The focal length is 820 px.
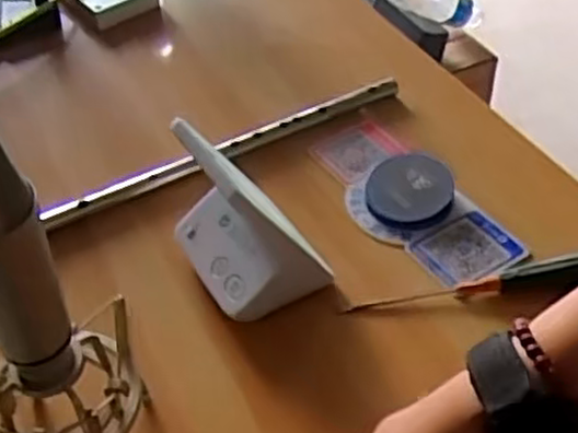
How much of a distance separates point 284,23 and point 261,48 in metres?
0.046

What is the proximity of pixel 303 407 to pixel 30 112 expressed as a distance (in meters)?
0.456

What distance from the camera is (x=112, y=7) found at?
3.162 feet

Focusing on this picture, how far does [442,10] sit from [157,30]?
0.611m

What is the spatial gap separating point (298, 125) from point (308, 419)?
1.014 feet

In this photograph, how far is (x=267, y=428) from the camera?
24.24 inches

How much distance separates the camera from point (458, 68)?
1.413 meters

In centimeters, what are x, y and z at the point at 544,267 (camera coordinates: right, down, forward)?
(20.9, 4.2, 67.9)

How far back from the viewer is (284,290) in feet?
2.097

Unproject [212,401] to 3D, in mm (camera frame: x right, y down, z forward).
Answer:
(-57, 139, 618)

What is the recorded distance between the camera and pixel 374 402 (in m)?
0.639

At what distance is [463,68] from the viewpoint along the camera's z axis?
1.403 metres

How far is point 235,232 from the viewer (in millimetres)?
669

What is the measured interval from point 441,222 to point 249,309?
0.653 feet

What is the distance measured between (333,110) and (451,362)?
0.973 ft

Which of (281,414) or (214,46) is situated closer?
(281,414)

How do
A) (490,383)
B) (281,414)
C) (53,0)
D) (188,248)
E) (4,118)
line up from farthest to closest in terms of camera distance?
(53,0)
(4,118)
(188,248)
(281,414)
(490,383)

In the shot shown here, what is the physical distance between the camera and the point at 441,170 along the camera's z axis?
75.3 centimetres

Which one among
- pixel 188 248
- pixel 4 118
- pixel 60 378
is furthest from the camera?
pixel 4 118

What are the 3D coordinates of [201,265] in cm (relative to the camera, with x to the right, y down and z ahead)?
(-7.1, 4.0, 67.1)

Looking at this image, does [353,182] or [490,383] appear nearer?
[490,383]

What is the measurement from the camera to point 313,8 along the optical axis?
1.042 meters

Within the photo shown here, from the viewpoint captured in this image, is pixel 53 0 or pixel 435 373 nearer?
pixel 435 373
